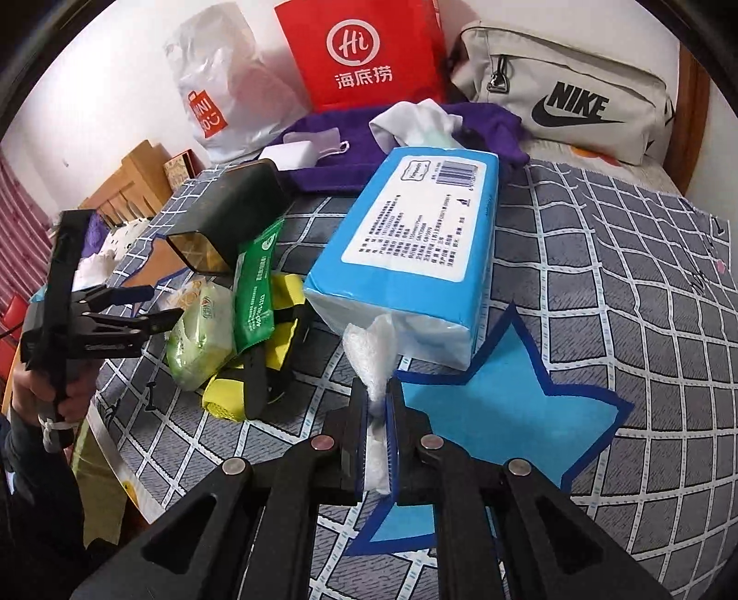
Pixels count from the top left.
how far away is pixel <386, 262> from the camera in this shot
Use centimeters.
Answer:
13.8 cm
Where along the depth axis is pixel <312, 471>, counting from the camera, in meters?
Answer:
0.065 m
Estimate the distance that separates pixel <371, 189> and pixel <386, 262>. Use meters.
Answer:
0.073 m
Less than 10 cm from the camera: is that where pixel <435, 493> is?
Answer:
yes
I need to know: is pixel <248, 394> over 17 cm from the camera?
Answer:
no
